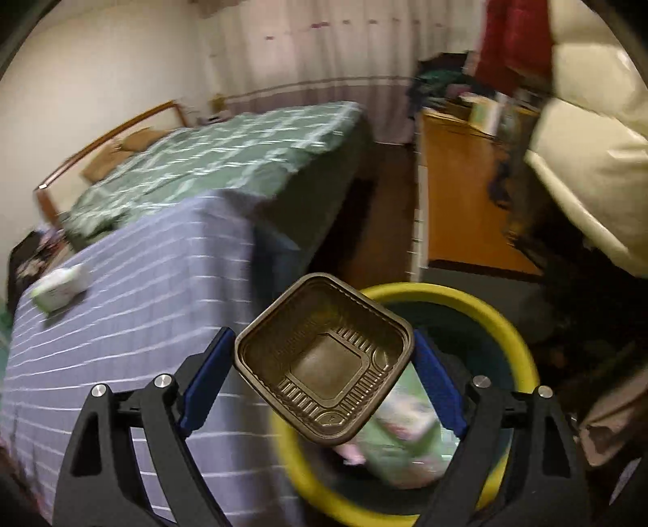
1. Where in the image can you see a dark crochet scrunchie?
Not in the image
2. With the surface at (368, 258) as zero, what's the depth of the surface at (222, 73)? I need it in cm. A rough figure will do. Digits only.
95
3. From the camera's point of view, which is nearer: the brown tray or the surface at (293, 275)?
brown tray
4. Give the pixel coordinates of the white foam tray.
Not in view
